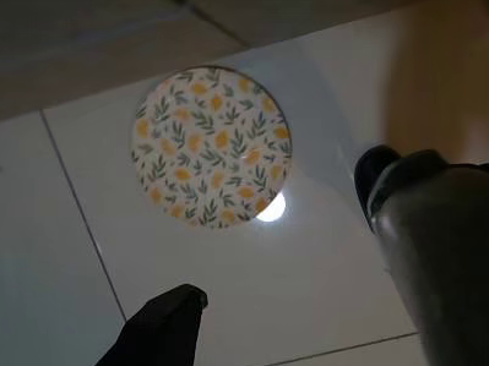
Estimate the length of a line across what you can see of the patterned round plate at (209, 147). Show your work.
Physical span ≈ 19.5 cm
Endpoints: (137, 171), (286, 122)
Span in the image = √((286 − 137)² + (171 − 122)²) = 157 px
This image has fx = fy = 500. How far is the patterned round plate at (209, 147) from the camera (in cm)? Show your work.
Depth = focal length × physical span / span in the image = 500 × 19.5 / 157 = 62.1 cm
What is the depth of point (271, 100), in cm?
59.4
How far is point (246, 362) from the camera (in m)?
0.696
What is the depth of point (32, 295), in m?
0.669
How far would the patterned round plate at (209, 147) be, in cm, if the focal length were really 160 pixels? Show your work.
Depth = focal length × physical span / span in the image = 160 × 19.5 / 157 = 19.9 cm
